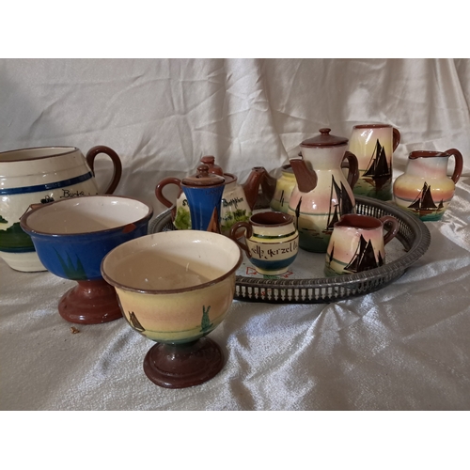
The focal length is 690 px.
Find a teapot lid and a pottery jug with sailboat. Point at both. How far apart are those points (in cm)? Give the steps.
Teapot lid: at (324, 139), depth ≈ 77.7 cm
Pottery jug with sailboat: at (321, 189), depth ≈ 78.6 cm
Difference in the image plane ≈ 5.5 cm
Depth difference = 78.6 - 77.7 = 0.9 cm
Total distance = √(difference in the image plane² + depth difference²) = √(5.5² + 0.9²) = 5.6 cm
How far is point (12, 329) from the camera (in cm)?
71.1
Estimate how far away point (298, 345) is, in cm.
66.9
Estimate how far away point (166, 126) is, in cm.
98.8
